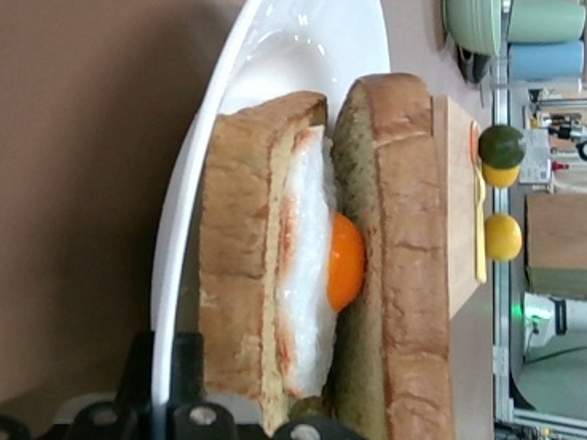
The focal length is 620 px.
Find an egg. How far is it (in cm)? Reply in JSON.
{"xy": [343, 262], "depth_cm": 19.9}
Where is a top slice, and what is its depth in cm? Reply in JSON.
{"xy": [410, 271], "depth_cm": 18.6}
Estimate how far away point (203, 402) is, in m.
0.121
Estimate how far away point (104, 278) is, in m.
0.177
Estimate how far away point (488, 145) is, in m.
0.869
